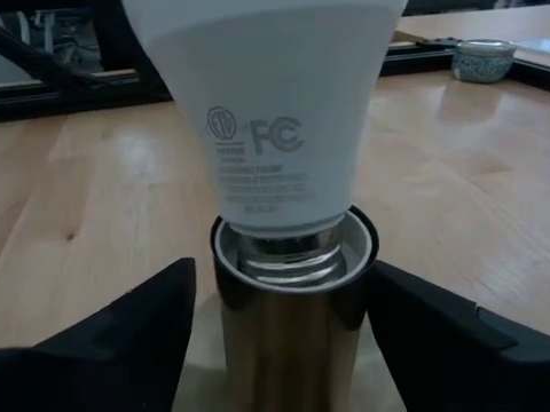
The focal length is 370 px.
**How do I reposition the tool tip sideways and up or down so it's aimed at the bulb? Answer in cm.**
0.6 cm to the left and 5.6 cm up should do it.

**How far is the bulb from me, looking through this camera? Answer in cm.**
I'd estimate 6.3 cm.

